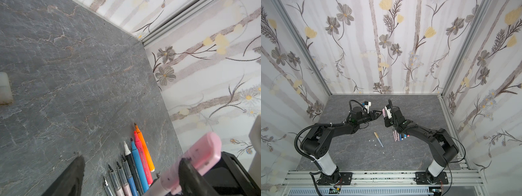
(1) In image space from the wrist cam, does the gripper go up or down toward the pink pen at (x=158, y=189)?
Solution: down
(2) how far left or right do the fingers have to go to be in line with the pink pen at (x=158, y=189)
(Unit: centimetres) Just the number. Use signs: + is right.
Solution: 2.3
